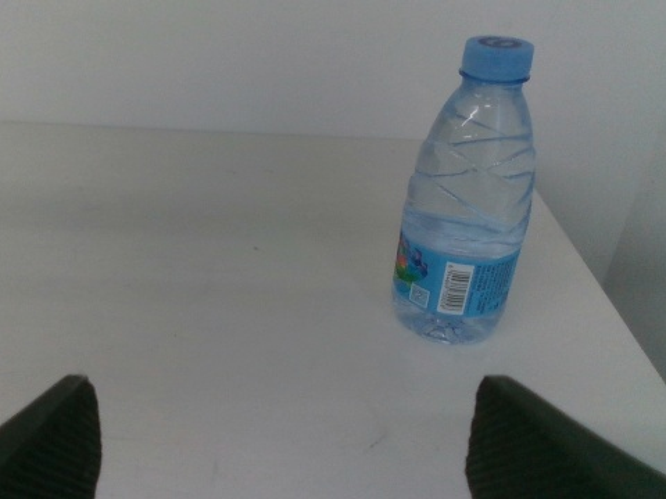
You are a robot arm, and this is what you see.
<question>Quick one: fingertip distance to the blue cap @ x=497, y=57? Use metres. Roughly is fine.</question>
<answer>The gap is 0.23 metres.</answer>
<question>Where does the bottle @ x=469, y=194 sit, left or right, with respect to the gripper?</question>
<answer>The bottle @ x=469, y=194? right.</answer>
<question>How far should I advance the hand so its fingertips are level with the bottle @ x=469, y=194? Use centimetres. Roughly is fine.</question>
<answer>21 centimetres from the fingertips.</answer>
